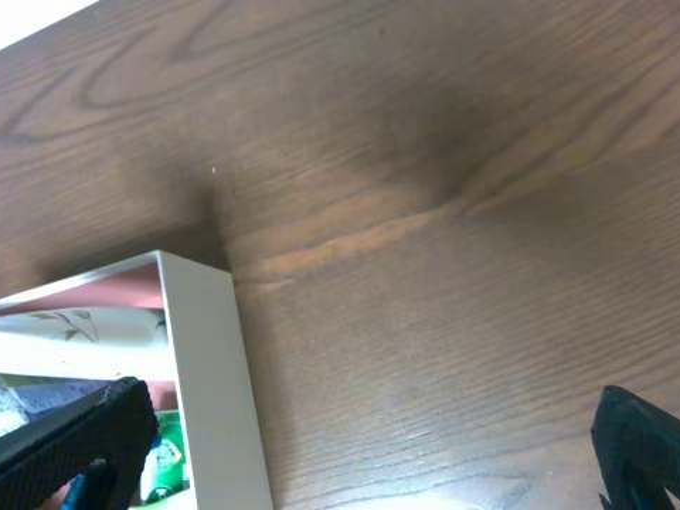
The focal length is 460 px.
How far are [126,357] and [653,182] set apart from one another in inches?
13.86

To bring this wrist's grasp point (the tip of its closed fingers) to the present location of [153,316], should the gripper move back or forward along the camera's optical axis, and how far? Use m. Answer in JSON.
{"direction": "forward", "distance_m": 0.192}

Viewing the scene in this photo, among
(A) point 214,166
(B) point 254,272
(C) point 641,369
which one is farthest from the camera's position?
(A) point 214,166

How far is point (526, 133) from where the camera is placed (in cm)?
33.4

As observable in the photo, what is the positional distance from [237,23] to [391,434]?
0.379m

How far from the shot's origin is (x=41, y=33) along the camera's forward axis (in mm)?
492

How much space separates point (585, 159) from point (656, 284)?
0.098 metres

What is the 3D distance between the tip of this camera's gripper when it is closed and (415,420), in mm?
239

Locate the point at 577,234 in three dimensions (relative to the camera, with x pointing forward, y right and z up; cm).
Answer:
(31.1, 16.6, 1.4)

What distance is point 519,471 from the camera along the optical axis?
0.292 metres

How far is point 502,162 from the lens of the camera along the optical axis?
13.19 inches

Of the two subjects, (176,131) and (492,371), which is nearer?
(492,371)

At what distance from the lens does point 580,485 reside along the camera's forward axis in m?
0.281

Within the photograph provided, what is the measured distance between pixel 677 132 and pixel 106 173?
466 mm

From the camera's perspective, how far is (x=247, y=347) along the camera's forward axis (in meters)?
0.359

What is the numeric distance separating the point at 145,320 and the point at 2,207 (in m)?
0.292

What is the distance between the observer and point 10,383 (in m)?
0.294

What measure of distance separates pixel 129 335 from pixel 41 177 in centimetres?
28.9

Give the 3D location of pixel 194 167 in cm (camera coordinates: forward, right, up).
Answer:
(40.6, -12.5, 7.6)

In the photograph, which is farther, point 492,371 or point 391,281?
point 391,281

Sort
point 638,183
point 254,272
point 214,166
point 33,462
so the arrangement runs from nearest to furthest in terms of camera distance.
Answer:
1. point 33,462
2. point 638,183
3. point 254,272
4. point 214,166

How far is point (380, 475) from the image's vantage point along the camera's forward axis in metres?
0.314

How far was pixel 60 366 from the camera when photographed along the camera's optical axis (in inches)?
8.89

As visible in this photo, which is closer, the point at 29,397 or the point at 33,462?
the point at 33,462

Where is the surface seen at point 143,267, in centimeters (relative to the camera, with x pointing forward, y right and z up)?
(30.1, -12.5, -0.8)

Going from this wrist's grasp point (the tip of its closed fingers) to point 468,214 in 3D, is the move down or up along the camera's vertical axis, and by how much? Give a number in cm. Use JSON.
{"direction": "up", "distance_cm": 6.4}

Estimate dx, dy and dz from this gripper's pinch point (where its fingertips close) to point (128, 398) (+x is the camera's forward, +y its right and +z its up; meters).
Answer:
(-0.005, -0.046, 0.007)
